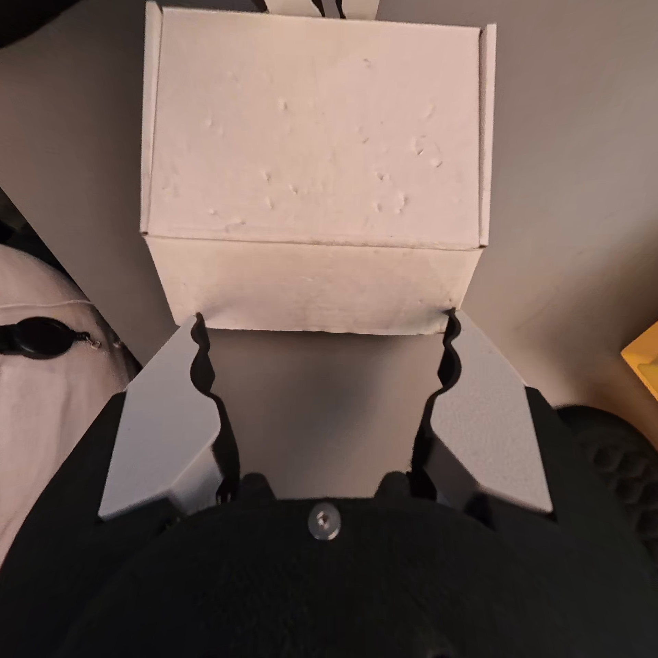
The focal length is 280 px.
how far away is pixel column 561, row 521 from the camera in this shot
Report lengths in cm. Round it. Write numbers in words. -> Five centimetres.
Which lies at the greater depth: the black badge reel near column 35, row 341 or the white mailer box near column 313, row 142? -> The black badge reel.
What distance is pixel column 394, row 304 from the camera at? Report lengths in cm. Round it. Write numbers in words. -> Fourteen centimetres.
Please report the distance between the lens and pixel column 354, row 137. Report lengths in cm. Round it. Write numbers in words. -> Twelve centimetres.
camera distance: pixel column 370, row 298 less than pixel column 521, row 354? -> Yes.
